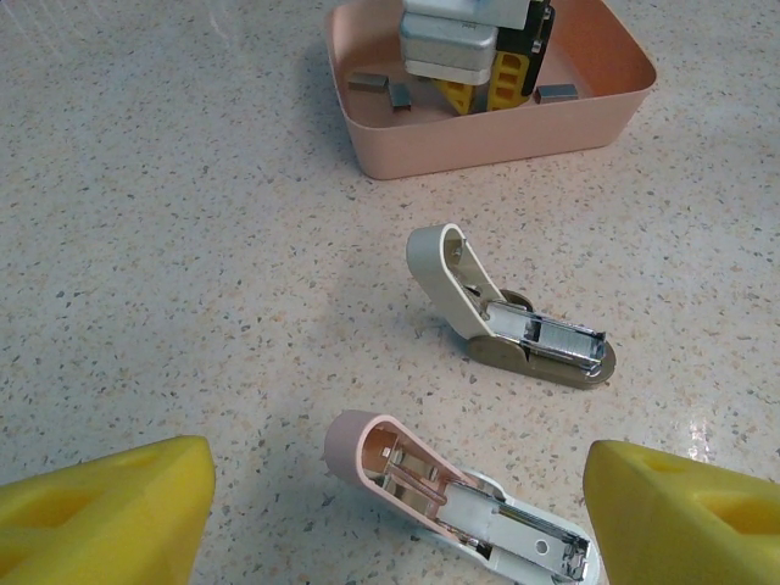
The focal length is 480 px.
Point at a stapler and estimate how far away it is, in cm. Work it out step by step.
Position in the image: (513, 338)
Opposite edges: (473, 357), (518, 294)
Apparent span = sqrt((518 - 473)^2 + (357 - 294)^2) = 77 px
Physical span ≈ 3.5 cm
Distance from the camera = focal length * physical span / apparent span = 480 * 3.5 / 77 = 21.8 cm
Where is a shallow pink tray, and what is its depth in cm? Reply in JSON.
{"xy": [594, 55], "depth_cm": 31.9}
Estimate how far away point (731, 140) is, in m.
0.296
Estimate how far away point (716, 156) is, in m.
0.289
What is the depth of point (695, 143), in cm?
29.6
